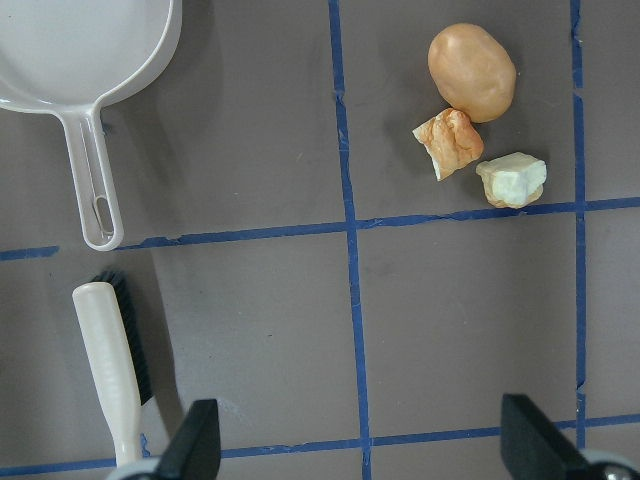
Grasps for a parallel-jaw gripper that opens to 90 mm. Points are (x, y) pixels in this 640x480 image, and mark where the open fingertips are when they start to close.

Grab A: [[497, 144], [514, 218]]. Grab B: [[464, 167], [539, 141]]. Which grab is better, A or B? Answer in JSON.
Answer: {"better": "A", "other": "slips"}

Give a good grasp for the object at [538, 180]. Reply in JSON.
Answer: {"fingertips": [[505, 216], [515, 143]]}

